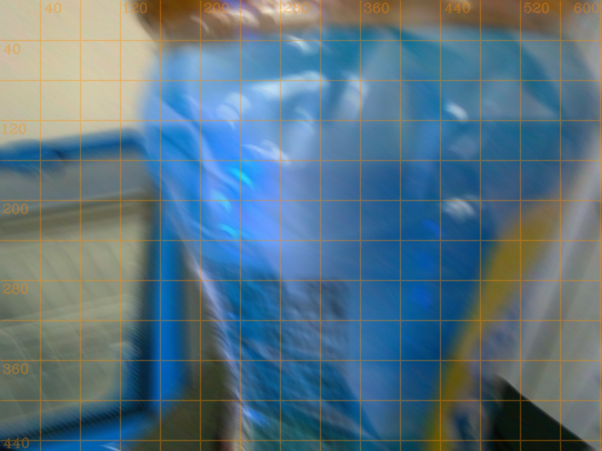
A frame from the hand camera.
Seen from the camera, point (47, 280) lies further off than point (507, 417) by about 0.600 m.
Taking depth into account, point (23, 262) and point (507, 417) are 0.792 m apart.
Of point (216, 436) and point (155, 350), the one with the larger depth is point (155, 350).
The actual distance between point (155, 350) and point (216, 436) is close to 0.299 m.
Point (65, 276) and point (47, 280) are 0.034 m apart.
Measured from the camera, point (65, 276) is 0.663 m away.
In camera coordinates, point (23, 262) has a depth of 0.655 m.
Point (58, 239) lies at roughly 0.646 m from the camera.
